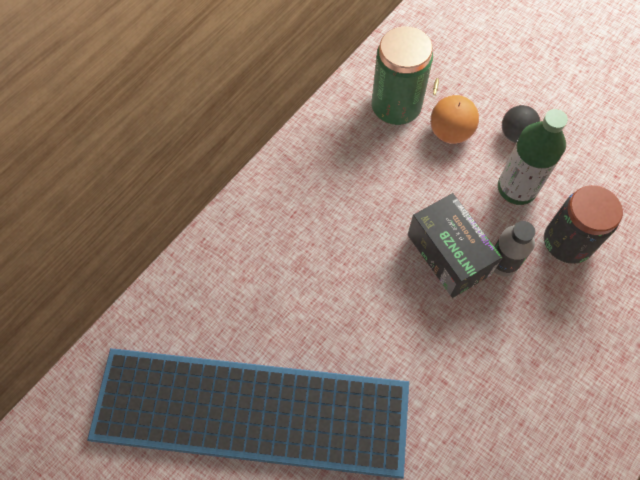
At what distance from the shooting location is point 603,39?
3.839ft

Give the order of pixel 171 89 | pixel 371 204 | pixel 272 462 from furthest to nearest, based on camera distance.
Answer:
pixel 171 89 > pixel 371 204 > pixel 272 462

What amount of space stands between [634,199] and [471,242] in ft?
1.035

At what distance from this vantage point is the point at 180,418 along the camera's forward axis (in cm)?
89.0

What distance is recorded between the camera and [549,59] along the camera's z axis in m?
1.153

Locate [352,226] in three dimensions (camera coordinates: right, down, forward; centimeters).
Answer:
(5.2, -2.1, 102.2)

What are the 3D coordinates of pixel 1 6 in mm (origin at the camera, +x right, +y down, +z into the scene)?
(-394, -289, 796)

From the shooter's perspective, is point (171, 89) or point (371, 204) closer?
point (371, 204)

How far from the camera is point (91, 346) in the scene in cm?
94.7

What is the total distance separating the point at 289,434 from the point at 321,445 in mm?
46

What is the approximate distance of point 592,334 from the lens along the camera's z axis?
0.947m

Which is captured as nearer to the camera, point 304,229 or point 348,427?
point 348,427

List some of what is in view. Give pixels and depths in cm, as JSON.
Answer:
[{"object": "box", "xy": [453, 245], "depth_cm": 92.7}, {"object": "keyboard", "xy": [253, 412], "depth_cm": 89.0}]

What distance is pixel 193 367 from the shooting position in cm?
91.6

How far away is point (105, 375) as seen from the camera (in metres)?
0.916

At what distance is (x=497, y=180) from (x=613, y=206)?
0.661 feet

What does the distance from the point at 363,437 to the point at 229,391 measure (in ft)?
0.644

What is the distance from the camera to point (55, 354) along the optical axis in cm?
140.7
